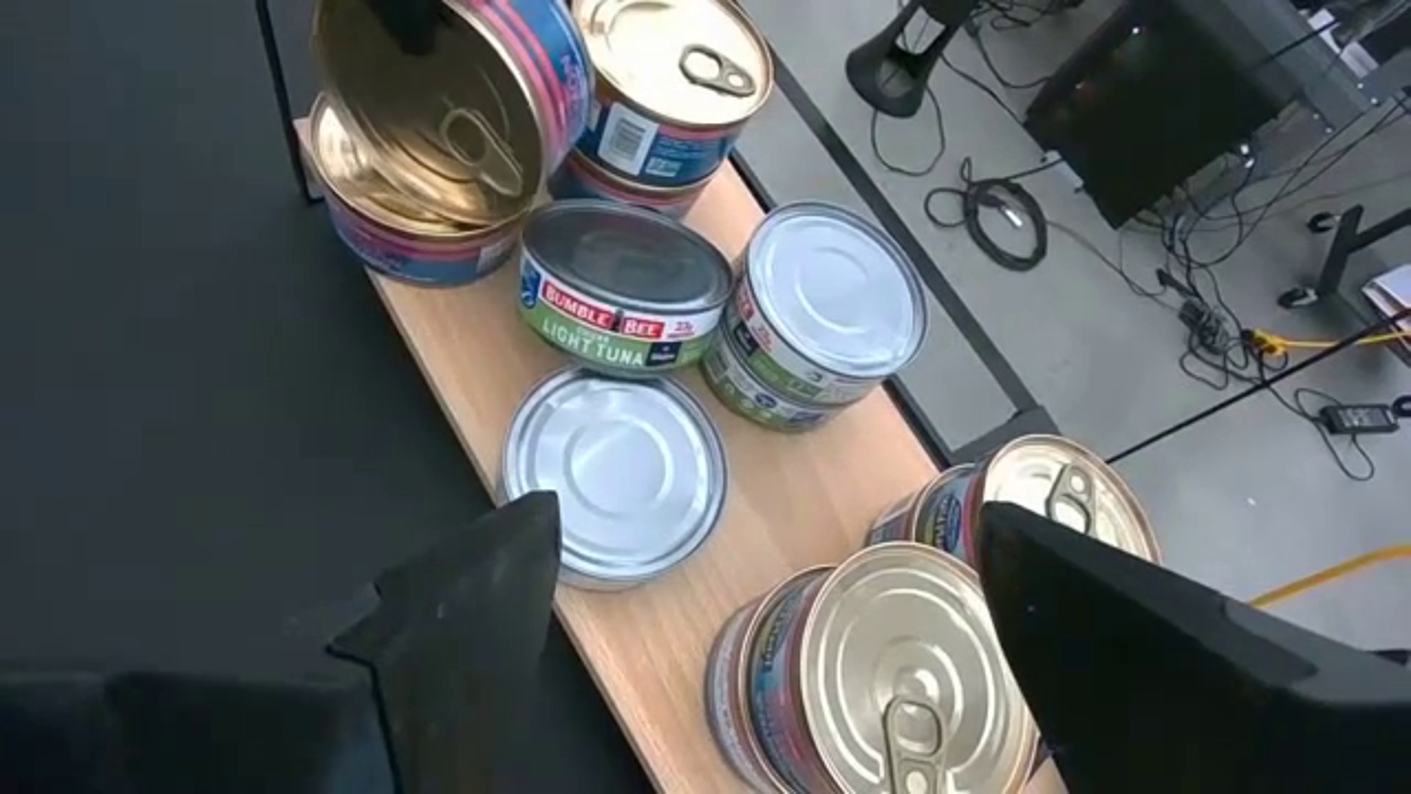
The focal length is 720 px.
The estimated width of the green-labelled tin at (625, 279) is 0.078 m.
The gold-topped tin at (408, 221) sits 0.263 m from the camera.
